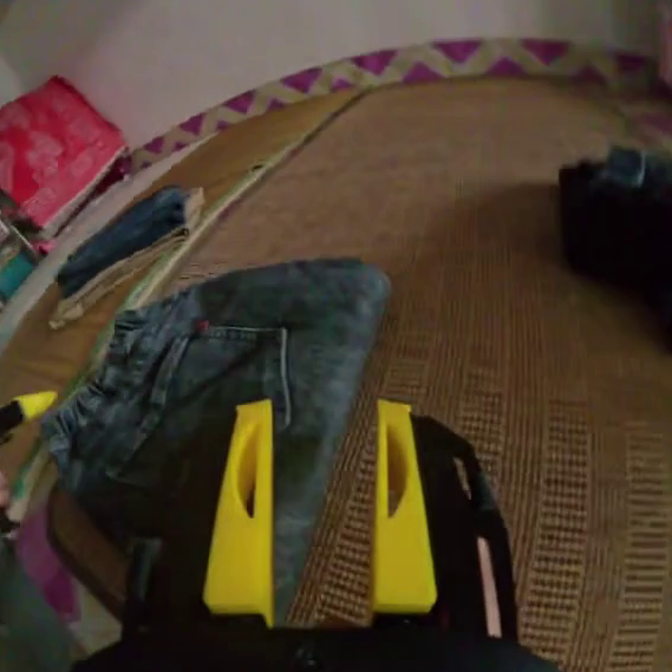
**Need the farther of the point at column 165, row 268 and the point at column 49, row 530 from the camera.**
The point at column 165, row 268.

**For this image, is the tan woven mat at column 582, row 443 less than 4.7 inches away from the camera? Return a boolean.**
False

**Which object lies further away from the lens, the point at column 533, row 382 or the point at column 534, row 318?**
The point at column 534, row 318.

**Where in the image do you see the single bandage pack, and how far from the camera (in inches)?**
Single bandage pack not visible.

